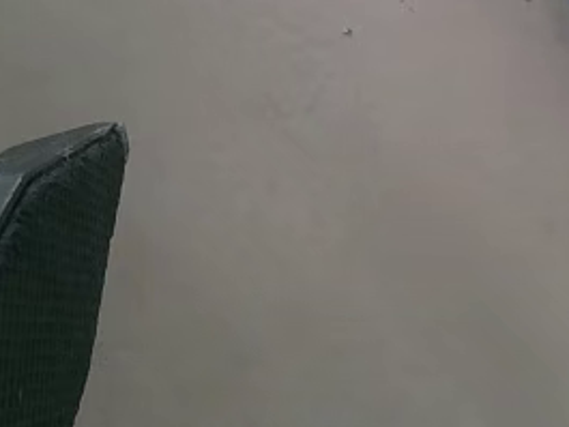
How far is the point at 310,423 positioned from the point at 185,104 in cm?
6.8

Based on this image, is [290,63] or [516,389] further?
[290,63]

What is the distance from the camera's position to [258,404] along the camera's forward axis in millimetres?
140

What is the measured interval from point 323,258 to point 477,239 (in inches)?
1.20

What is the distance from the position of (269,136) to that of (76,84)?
4.0 cm

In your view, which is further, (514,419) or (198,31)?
(198,31)

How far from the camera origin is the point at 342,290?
0.154 m

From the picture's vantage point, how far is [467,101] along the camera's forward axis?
180 millimetres

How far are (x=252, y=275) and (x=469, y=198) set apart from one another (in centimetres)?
4.7

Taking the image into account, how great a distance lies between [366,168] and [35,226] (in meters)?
0.099

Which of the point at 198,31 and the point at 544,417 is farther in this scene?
the point at 198,31

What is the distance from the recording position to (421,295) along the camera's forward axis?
15.5cm

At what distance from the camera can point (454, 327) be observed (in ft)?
0.500

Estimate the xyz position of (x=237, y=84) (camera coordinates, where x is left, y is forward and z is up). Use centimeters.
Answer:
(1.0, 17.5, 2.7)

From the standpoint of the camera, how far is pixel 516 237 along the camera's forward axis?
0.163 metres

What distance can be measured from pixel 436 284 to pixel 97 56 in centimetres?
8.2

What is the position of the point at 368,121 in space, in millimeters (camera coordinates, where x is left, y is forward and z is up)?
(-17, 174, 19)

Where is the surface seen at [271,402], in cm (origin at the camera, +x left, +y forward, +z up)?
(0.2, 14.1, -3.0)

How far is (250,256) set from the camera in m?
0.154

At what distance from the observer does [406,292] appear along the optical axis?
6.09 inches

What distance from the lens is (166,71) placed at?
0.570 feet
